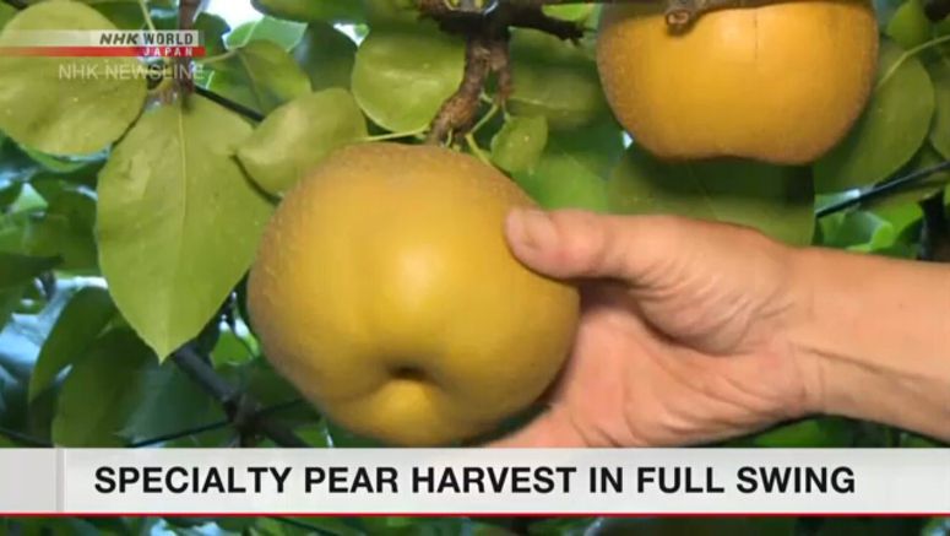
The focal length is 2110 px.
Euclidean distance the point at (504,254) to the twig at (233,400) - 27.4 centimetres
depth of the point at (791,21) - 77.6 centimetres
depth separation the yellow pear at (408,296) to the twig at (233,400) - 24.9 centimetres
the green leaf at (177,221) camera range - 86.0 centimetres
